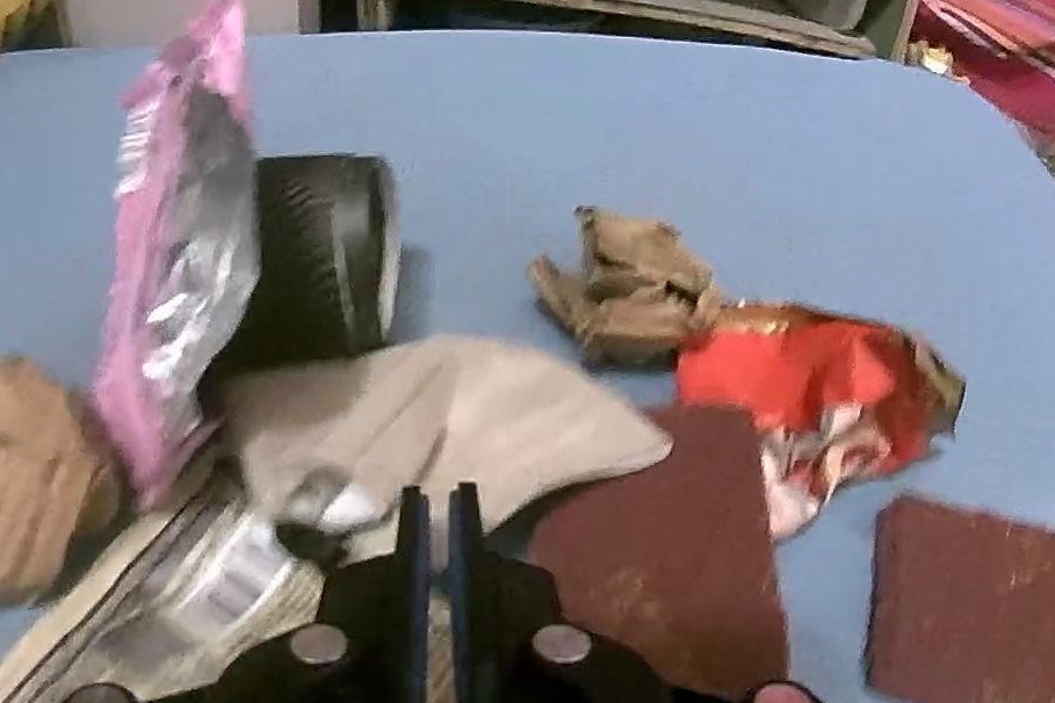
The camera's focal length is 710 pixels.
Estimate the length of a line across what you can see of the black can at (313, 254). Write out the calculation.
Physical size ≈ 5.9 cm
Opposite edges: (299, 364), (327, 155)
Size in the image = √((327 − 299)² + (364 − 155)²) = 211 px
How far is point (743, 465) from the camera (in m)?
0.154
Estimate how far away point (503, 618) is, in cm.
8.5
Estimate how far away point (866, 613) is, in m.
0.154
